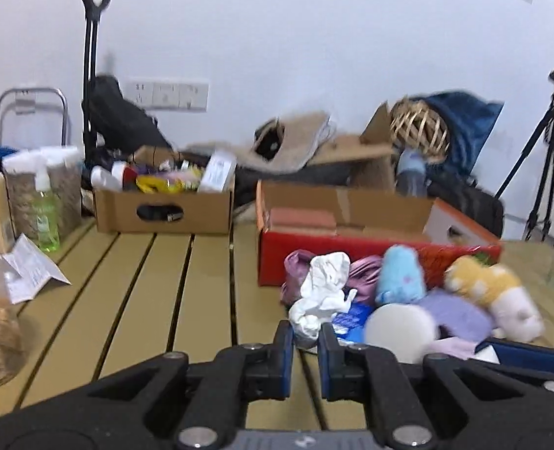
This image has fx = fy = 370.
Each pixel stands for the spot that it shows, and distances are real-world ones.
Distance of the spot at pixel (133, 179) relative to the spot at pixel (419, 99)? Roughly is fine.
~88cm.
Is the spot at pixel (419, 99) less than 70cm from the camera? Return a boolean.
False
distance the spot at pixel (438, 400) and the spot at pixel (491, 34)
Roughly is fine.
~147cm.
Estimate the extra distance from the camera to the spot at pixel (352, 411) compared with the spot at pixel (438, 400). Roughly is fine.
~18cm.
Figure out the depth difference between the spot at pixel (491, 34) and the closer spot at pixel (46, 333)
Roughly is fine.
~78cm.
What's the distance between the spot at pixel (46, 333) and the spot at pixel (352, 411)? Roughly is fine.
~29cm.
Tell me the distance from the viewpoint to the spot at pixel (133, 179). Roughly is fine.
~56cm.
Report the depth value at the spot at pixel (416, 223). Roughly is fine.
~64cm.
